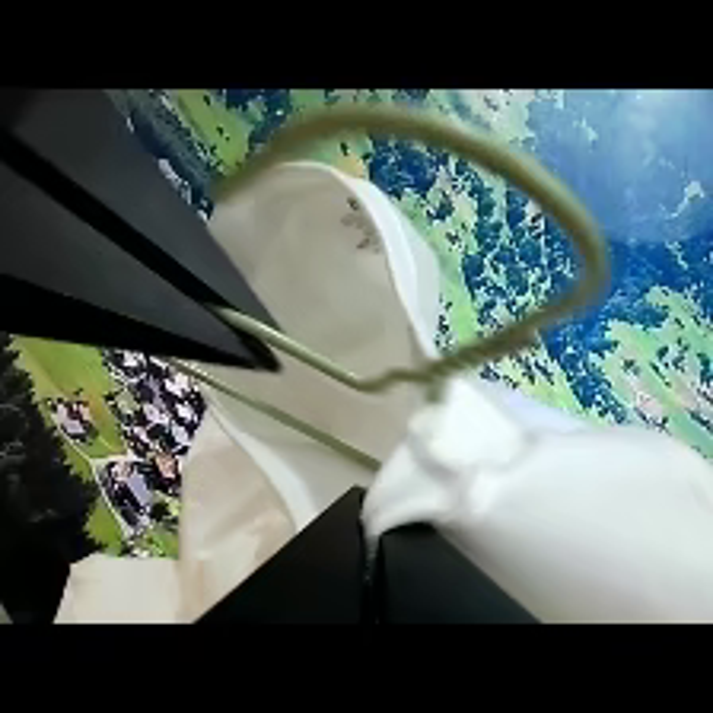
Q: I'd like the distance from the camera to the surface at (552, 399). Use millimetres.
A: Roughly 416 millimeters.
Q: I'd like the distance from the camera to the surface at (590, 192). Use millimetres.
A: Roughly 432 millimeters.
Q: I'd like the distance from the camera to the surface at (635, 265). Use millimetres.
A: Roughly 422 millimeters.
